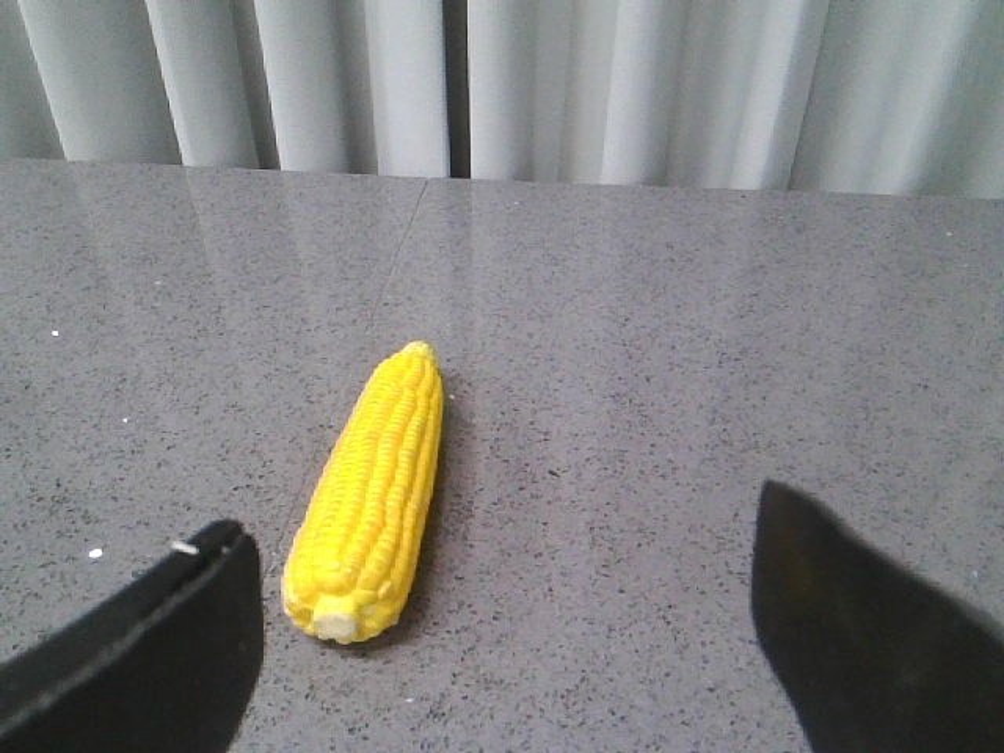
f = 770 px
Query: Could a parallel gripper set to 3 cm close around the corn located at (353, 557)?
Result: no
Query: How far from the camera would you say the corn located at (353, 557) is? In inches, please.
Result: 11.3
